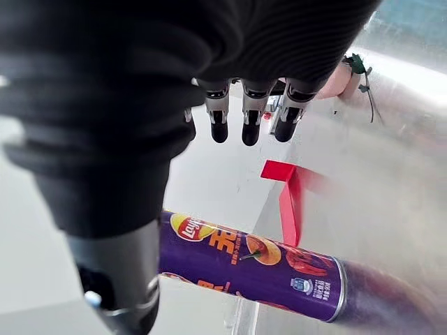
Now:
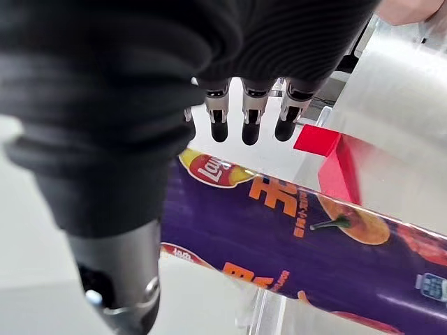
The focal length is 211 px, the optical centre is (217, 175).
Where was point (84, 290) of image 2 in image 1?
on the gripper
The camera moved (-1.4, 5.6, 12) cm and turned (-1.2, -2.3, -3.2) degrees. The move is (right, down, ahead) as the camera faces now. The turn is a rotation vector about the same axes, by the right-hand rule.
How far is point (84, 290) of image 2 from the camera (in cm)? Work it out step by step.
In image 1: it moves with the camera, so can't triangulate
Depth by eye ≈ 6.5 cm
